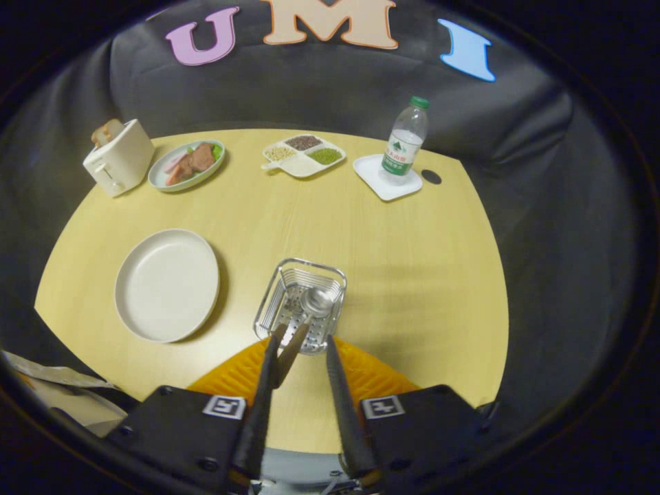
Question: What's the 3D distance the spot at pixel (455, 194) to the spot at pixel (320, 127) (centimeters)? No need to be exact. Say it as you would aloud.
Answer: forty-six centimetres

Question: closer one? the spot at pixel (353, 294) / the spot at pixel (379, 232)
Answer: the spot at pixel (353, 294)

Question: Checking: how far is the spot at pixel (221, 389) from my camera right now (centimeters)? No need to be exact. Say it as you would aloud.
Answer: seven centimetres

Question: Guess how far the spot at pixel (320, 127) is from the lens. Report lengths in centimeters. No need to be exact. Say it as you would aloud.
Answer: sixty-two centimetres

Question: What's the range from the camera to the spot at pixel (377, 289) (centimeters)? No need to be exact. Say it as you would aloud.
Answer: thirty-three centimetres

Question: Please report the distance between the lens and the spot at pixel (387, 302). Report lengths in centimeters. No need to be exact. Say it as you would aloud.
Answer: thirty-two centimetres

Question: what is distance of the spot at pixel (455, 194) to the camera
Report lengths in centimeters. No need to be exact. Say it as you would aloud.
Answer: forty-seven centimetres

